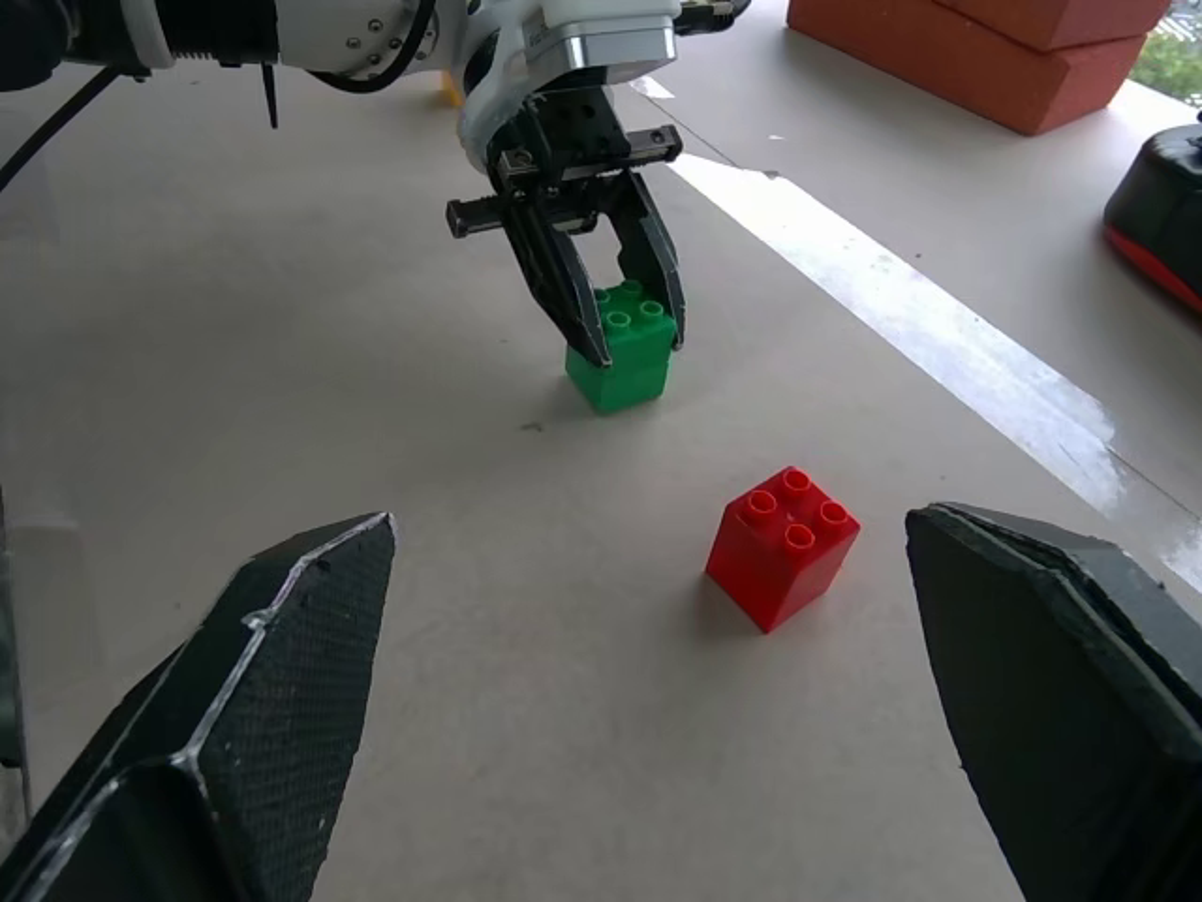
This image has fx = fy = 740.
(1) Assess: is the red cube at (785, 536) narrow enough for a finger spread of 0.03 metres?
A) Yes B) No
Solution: B
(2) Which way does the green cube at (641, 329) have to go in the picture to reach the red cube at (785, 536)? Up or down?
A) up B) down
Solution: B
